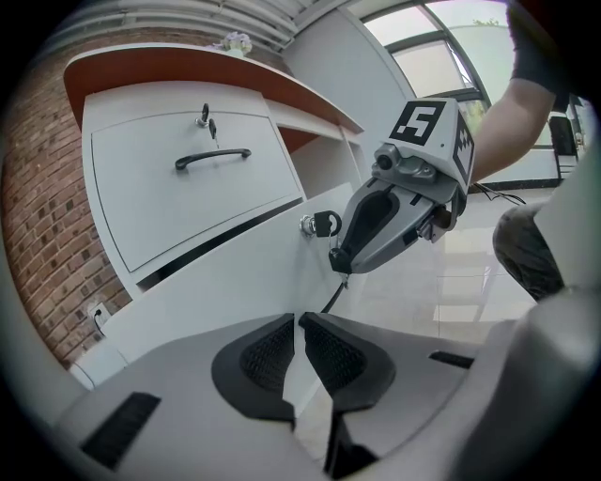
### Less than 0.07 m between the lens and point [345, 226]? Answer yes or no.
no

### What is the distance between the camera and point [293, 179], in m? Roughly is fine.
0.28

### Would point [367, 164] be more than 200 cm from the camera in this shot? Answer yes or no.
no

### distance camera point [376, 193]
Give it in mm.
149

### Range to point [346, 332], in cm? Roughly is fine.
7

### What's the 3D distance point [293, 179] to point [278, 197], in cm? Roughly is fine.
6

